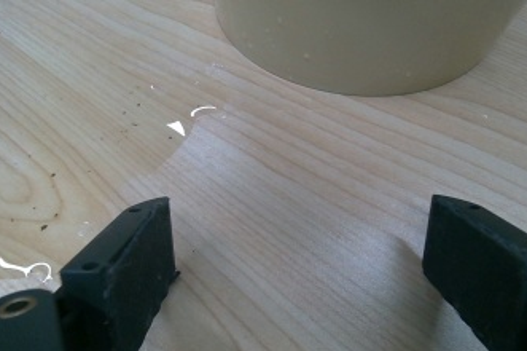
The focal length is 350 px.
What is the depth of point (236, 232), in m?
0.11
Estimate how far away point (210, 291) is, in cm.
10.0
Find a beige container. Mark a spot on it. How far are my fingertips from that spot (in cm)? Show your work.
Where the fingertips would meet: pixel (297, 211), depth ≈ 11.2 cm
Beige container: pixel (366, 42), depth ≈ 11.6 cm
Forward = object depth − fingertip depth = 11.6 − 11.2 = 0.4 cm
Right of the fingertips ≈ 2.4 cm
Down from the fingertips ≈ -5.6 cm
Distance = √(forward² + right² + down²) = √(0.4² + 2.4² + (-5.6)²) = 6.1 cm
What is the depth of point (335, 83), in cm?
13.4
